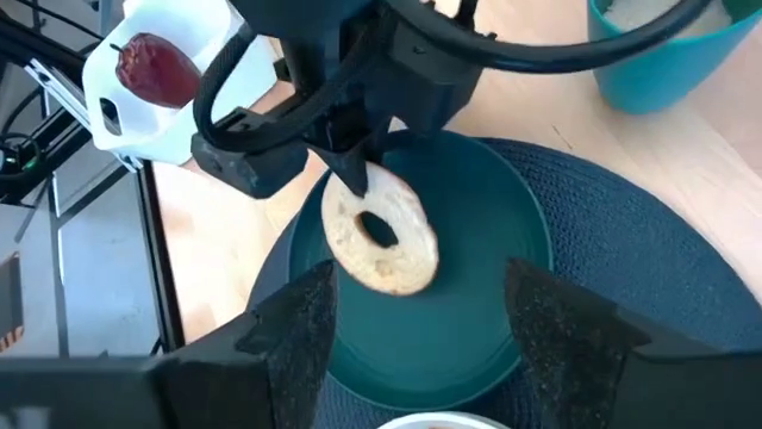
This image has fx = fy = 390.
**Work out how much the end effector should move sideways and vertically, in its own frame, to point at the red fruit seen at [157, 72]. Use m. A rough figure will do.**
Move 0.24 meters left and 0.05 meters up.

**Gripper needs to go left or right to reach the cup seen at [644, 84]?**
That's right.

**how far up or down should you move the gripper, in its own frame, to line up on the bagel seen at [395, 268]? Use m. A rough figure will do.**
It's 0.08 meters down.

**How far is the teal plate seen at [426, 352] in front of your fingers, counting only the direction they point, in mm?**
I'd say 128 millimeters.

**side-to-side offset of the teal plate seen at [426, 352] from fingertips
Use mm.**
23 millimeters right, more or less.

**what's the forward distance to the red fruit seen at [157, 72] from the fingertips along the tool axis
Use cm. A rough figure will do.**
32 centimeters along the approach axis.

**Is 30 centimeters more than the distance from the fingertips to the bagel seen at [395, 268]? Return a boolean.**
True

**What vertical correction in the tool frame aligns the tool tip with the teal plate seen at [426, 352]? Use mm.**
Move the gripper 134 millimeters down.

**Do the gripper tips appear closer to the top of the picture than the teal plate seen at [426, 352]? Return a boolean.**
True.

